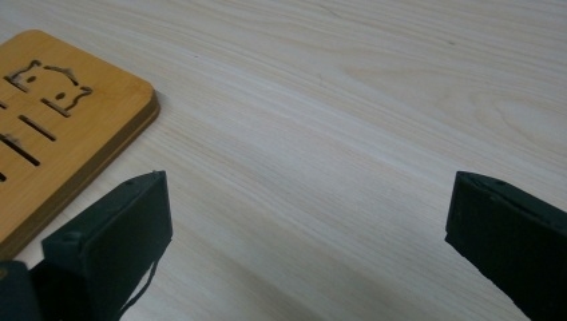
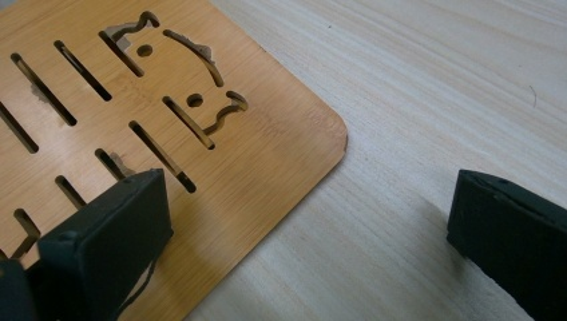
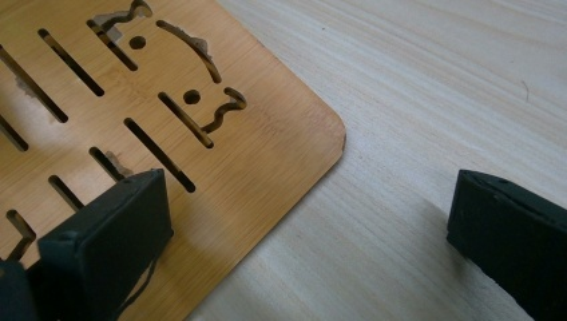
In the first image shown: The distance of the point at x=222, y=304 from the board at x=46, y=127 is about 0.143 m.
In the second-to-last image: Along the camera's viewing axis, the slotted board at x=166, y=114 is 0.101 m out.
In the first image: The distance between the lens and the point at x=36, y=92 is 0.181 m.
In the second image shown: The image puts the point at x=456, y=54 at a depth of 0.129 m.
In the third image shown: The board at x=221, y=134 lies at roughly 0.094 m from the camera.
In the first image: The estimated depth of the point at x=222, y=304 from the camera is 0.124 m.
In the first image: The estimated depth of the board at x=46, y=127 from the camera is 0.166 m.
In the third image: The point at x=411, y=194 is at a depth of 0.103 m.
